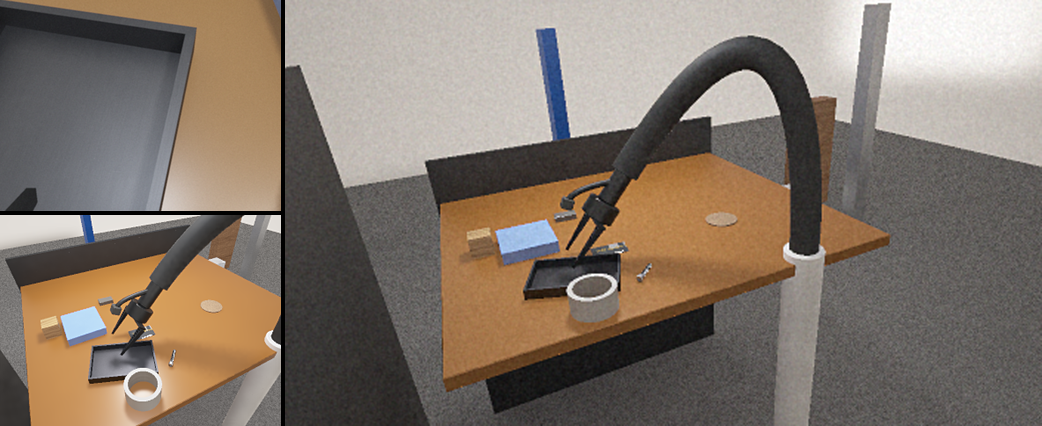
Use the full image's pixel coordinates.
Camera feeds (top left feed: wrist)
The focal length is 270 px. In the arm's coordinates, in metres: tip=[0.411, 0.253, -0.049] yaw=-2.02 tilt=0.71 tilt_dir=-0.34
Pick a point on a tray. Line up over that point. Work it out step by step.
Tray: pixel (71, 107)
Where the gripper would land if lowered straight down: (171, 196)
Offset right in the picture ~ -0.051 m
Offset up in the picture ~ 0.044 m
Picture right, in the arm's axes = (cos(yaw), sin(yaw)) = (cos(-2.02), sin(-2.02)) = (-0.434, -0.901)
Picture up, in the arm's axes = (-sin(yaw), cos(yaw)) = (0.901, -0.434)
Move = offset right * picture right + offset up * picture up = -0.051 * (-0.434, -0.901) + 0.044 * (0.901, -0.434) = (0.062, 0.027) m
Target = tip + move = (0.411, 0.253) + (0.062, 0.027) = (0.473, 0.280) m
Length of the move = sqrt(0.062**2 + 0.027**2) = 0.068 m
Lined up already (within 0.02 m)? 0.068 >= 0.02, so no
